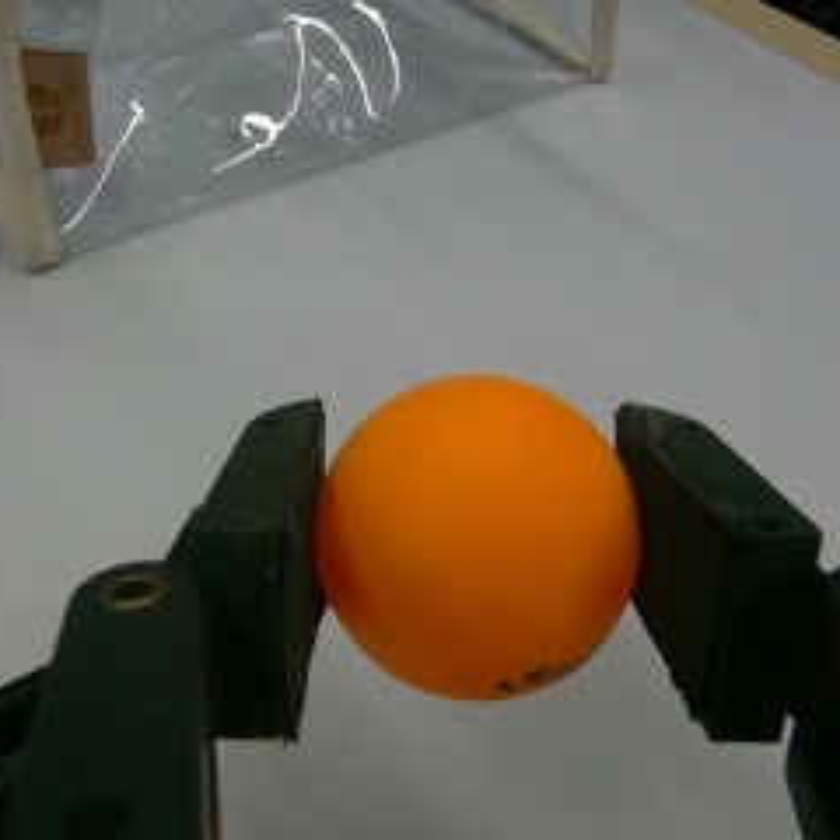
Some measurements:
What's the range from the camera to the orange ball near (477, 526) in centimetres? No need to be exact. Digits only.
=> 7
What's the grasp width for the orange ball near (477, 526) in centimetres? No need to be exact. Digits only.
=> 3
